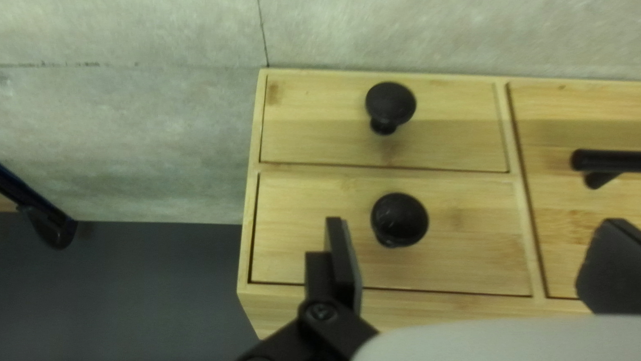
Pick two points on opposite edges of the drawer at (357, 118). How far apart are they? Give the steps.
Actual size: about 15.4 cm
Endpoints: (263, 115), (500, 125)
Size in pixels = sqrt((500 - 263)^2 + (125 - 115)^2) = 237 px
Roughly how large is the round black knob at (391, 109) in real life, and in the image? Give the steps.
Actual size: about 3.0 cm
Endpoints: (372, 86), (402, 123)
Size in pixels = sqrt((402 - 372)^2 + (123 - 86)^2) = 48 px
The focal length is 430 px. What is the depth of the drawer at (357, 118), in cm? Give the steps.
Distance = focal length * actual size / size in pixels = 430 * 15.4 / 237 = 27.9 cm
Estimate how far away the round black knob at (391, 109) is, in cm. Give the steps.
Distance = focal length * actual size / size in pixels = 430 * 3.0 / 48 = 26.9 cm
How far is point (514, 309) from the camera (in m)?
0.231
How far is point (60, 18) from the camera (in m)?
0.275
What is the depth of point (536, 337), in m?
0.077
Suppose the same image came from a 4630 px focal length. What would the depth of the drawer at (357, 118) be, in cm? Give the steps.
Distance = focal length * actual size / size in pixels = 4630 * 15.4 / 237 = 300.9 cm
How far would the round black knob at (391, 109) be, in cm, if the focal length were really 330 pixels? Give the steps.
Distance = focal length * actual size / size in pixels = 330 * 3.0 / 48 = 20.6 cm
